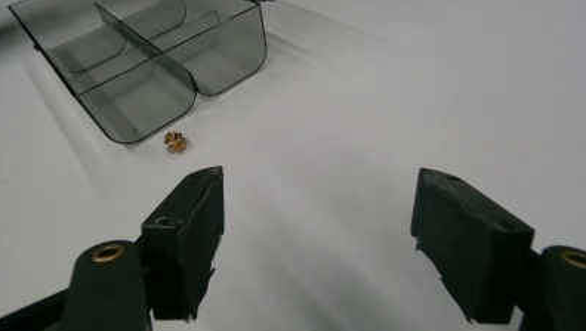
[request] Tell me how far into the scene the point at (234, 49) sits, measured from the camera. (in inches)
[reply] That's 8.3 in.
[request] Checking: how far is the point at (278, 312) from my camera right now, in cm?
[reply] The point at (278, 312) sits about 12.8 cm away.
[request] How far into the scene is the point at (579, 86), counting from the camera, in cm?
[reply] Approximately 18.8 cm.
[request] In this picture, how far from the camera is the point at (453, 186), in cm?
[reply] 8.2 cm.
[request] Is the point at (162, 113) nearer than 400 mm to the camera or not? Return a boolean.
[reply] True
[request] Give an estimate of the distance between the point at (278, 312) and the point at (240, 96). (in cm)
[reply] They're about 14.3 cm apart.
